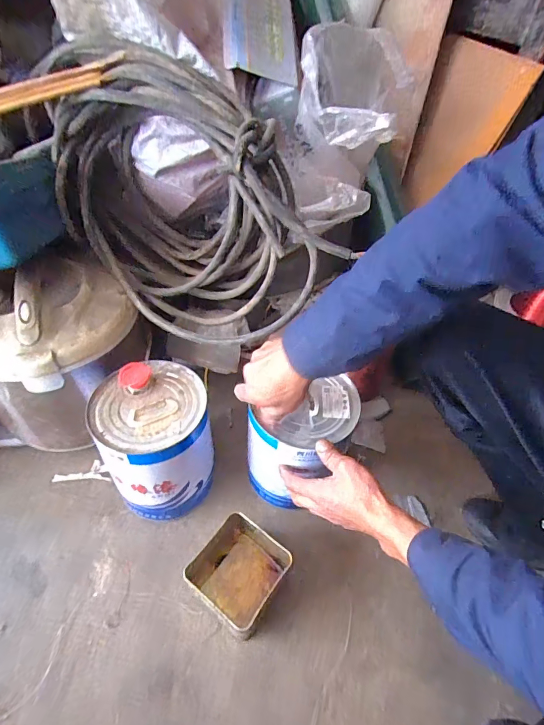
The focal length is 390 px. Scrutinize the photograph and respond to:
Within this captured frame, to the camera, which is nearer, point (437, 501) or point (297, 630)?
point (297, 630)

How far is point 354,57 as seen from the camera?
1.940ft

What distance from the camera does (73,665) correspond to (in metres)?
0.53

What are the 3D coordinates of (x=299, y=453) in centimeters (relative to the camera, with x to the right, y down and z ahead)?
(3.9, 12.6, 54.4)

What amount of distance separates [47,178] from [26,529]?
22.22 inches

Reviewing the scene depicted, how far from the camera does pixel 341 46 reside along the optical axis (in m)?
0.57

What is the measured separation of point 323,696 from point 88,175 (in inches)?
34.01

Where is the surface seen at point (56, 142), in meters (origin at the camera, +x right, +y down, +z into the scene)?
(-0.337, -0.343, 0.612)

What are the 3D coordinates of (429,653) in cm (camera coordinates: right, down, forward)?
(22.3, 41.3, 55.6)

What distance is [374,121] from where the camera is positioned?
1.697 feet

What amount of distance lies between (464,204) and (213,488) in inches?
24.06

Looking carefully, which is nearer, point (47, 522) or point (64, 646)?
point (64, 646)

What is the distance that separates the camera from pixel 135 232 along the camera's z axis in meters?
0.74

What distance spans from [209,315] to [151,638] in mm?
531

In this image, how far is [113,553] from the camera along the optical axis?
2.052 feet

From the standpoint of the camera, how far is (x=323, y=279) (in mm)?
812

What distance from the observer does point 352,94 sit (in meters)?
0.66

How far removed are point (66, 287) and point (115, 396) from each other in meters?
0.22

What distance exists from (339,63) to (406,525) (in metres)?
0.66

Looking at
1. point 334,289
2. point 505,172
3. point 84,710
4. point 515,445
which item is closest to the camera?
point 505,172

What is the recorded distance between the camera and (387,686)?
1.739 ft

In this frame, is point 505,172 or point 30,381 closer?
point 505,172

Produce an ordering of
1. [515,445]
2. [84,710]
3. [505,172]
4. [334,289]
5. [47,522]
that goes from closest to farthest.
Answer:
[505,172]
[334,289]
[515,445]
[84,710]
[47,522]
